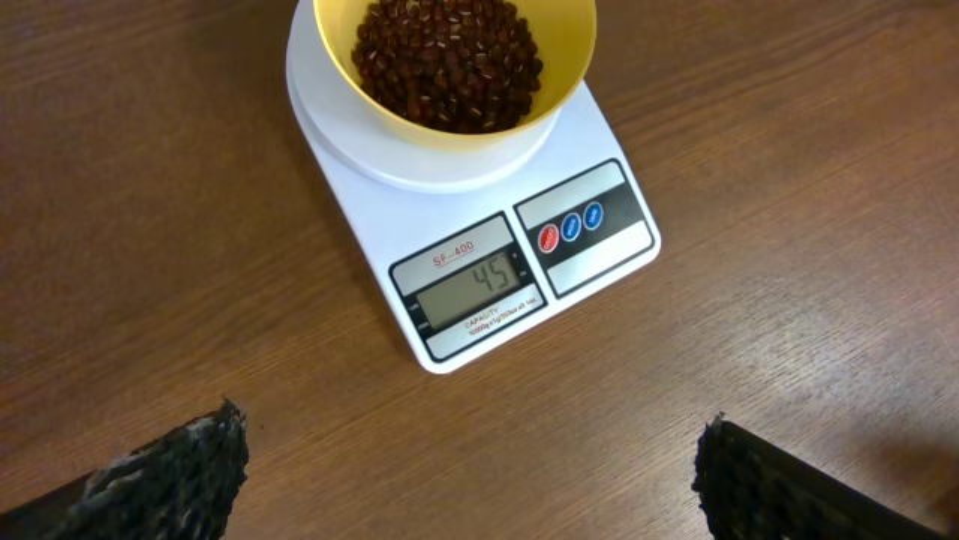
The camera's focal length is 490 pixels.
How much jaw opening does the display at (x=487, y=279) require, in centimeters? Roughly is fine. Somewhere near 2 cm.
